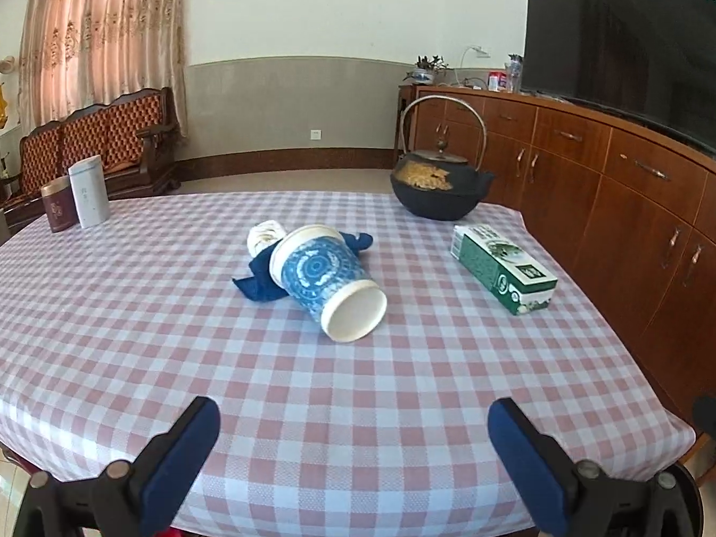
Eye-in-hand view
I'm trying to figure out the layout here. Is the blue-patterned cup on the left or the right of the tissue box at (x=509, y=272) in the photo?
Left
Assess: is the blue-patterned cup too wide for a finger spread of 10 cm?
No
